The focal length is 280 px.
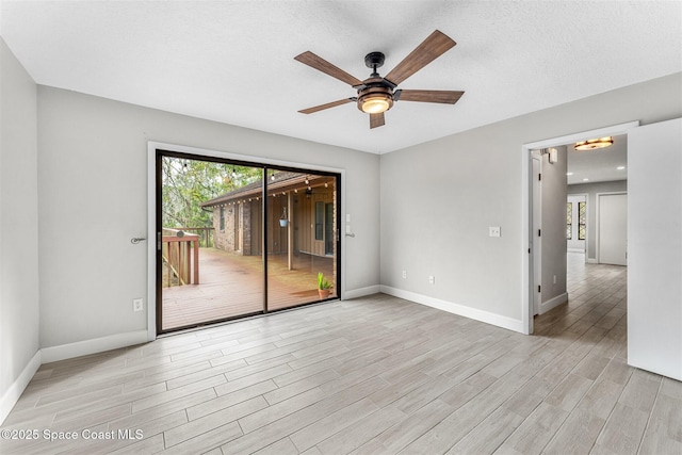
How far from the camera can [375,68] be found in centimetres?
212

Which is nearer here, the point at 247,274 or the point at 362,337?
the point at 362,337

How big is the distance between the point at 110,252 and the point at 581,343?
198 inches

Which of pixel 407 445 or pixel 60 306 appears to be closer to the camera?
pixel 407 445

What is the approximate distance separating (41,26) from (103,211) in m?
1.61

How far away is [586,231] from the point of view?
880cm

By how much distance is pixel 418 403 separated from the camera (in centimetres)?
205

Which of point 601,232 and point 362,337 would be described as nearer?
point 362,337

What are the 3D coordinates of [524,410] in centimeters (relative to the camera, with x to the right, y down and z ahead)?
(128, 127, 197)

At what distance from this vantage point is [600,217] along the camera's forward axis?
8.54 m

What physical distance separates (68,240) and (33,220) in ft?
1.01

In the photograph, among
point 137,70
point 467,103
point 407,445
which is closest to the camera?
point 407,445

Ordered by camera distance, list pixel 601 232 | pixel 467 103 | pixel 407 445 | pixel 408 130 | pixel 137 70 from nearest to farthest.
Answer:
1. pixel 407 445
2. pixel 137 70
3. pixel 467 103
4. pixel 408 130
5. pixel 601 232

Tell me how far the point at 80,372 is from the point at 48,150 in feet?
6.64

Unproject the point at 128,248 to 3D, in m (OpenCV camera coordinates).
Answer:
(-2.25, 0.23, 3.00)

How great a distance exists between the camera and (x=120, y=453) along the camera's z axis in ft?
5.26

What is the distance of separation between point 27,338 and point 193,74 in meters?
2.58

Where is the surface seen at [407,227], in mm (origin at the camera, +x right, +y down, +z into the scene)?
(1114, 0, 4738)

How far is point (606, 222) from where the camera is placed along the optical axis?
8406 mm

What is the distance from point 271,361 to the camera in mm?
2666

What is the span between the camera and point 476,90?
270cm

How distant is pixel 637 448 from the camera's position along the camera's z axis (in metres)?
1.65

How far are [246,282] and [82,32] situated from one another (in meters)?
3.50
